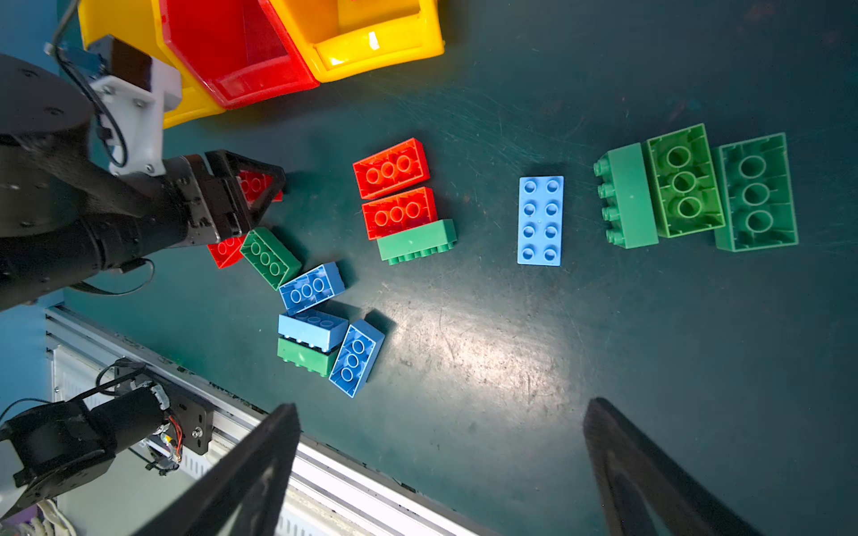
Q1. Which direction should the gripper move sideways to line up with the red studded plastic brick near (403,211)?
A1. left

Q2. To bring the red studded plastic brick near (403,211) to the green brick near (752,162), should the robot move it toward the left or the right side of the image?
A2. right

Q3. Holding the gripper in place, would the yellow bin near (350,36) need a rightward shift to come in line with it?
A3. yes

Q4. Which vertical direction in the image leads the gripper away from the yellow bin near (350,36)?
A4. down

Q5. Assuming the yellow bin near (350,36) stays put, should the red studded plastic brick near (403,211) be carried down or up in the picture to reach it?
A5. up

